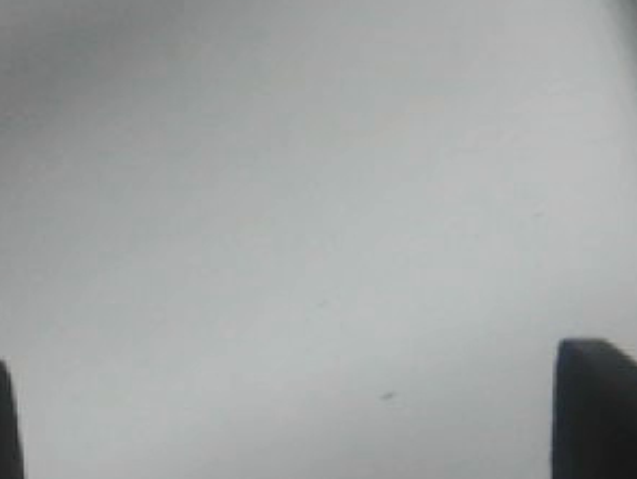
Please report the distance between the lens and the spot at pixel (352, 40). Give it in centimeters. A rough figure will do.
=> Around 28 centimeters.
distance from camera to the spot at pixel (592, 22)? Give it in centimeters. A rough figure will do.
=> About 30 centimeters.
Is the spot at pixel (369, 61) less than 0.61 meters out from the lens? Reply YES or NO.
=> YES
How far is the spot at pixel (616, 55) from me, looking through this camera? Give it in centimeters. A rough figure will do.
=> I'd estimate 30 centimeters.
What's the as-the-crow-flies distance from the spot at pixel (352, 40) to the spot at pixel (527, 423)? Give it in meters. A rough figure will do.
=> ~0.11 meters
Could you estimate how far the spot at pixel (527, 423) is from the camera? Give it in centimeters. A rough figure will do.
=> It's roughly 28 centimeters from the lens.
